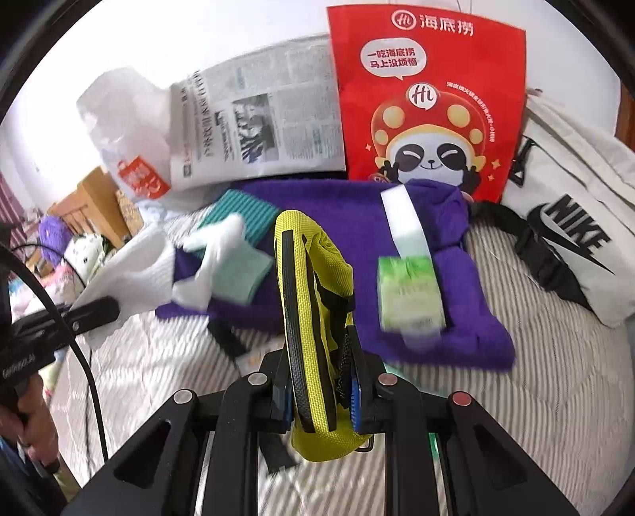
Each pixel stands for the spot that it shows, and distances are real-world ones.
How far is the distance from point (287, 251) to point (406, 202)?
0.182 meters

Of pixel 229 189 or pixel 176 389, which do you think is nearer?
pixel 176 389

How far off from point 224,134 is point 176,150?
0.263ft

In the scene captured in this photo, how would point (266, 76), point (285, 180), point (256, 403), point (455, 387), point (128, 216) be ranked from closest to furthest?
1. point (256, 403)
2. point (455, 387)
3. point (266, 76)
4. point (285, 180)
5. point (128, 216)

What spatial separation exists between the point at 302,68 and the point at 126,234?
87.9 centimetres

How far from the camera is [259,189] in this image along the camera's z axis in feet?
1.136

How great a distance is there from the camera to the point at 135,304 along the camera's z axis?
0.124 meters

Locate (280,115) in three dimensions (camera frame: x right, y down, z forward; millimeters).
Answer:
(-55, -207, 277)

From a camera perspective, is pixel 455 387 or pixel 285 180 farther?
pixel 285 180

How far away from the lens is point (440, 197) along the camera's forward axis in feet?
0.892

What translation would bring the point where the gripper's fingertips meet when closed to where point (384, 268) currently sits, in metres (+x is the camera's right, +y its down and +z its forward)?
(0.057, -0.038, 0.092)

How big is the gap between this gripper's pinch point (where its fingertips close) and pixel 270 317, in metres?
0.086

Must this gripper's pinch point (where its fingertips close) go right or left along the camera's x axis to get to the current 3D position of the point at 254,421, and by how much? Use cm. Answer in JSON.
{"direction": "left", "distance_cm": 2.2}

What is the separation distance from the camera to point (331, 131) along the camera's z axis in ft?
0.924

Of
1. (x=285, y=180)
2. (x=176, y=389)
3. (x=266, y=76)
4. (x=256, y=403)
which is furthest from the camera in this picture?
(x=285, y=180)

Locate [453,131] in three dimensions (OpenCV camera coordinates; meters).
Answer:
(0.155, -0.163, 0.224)

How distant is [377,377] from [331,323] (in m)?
0.043

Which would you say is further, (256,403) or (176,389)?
(176,389)

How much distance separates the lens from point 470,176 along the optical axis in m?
0.260

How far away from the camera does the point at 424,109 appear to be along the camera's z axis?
0.221m

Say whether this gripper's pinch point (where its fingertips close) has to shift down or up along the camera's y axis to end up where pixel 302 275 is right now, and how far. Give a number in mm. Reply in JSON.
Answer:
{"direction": "up", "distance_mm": 34}

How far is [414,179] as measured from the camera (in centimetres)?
28.6

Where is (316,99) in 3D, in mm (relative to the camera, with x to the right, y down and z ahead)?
(-7, -213, 252)

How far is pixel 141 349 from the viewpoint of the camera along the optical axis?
23.7 cm

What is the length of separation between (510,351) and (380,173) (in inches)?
10.35

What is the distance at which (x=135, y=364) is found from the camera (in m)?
0.223

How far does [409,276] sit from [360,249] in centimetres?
7.9
